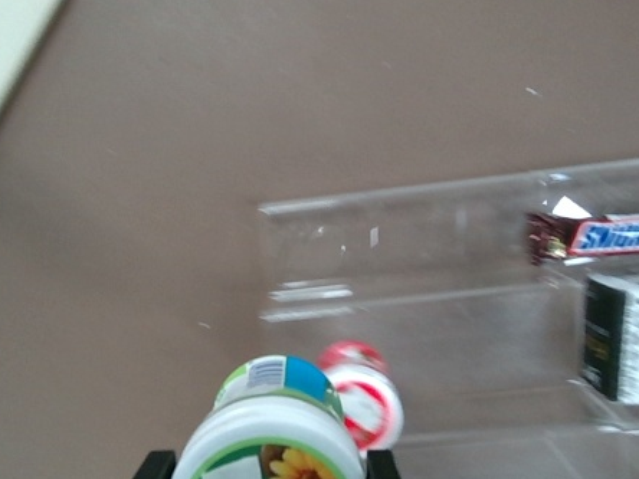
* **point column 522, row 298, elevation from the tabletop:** 8.6 centimetres
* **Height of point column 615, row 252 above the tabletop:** 4.8 centimetres
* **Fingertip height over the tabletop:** 34.4 centimetres
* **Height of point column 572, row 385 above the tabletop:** 8.6 centimetres
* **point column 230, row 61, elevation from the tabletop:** 0.0 centimetres
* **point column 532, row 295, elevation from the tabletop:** 8.6 centimetres
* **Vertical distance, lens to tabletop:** 49.0 centimetres
